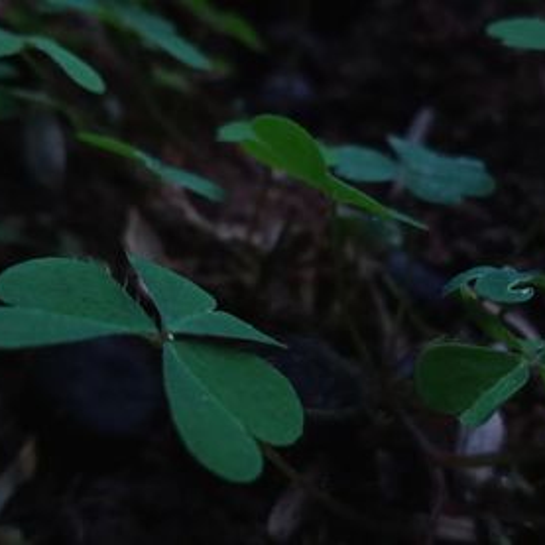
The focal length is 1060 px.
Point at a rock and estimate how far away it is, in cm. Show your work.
Location: (99, 388)
Opposite edges: (32, 386), (162, 388)
Size in pixels = sqrt((162 - 32)^2 + (388 - 386)^2) = 130 px
True size: about 1.6 cm
Depth = focal length * true size / size in pixels = 1060 * 1.6 / 130 = 13.0 cm
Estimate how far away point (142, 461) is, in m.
0.13
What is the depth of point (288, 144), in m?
0.11
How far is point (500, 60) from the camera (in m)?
0.19
